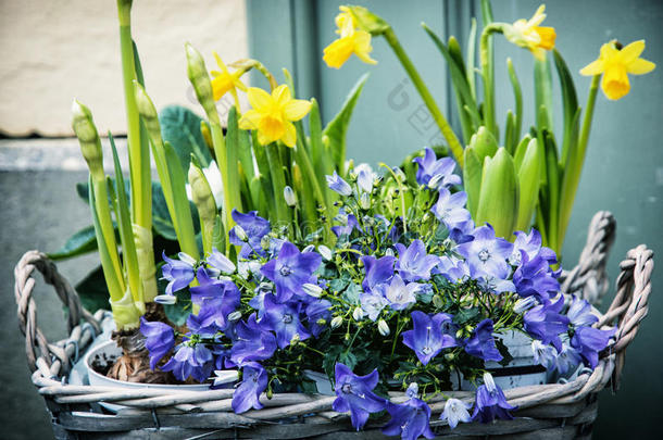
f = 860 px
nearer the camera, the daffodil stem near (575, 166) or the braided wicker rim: the braided wicker rim
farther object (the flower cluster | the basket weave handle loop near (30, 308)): the basket weave handle loop
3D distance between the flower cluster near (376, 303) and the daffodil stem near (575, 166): 0.28 m
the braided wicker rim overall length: 0.39 m
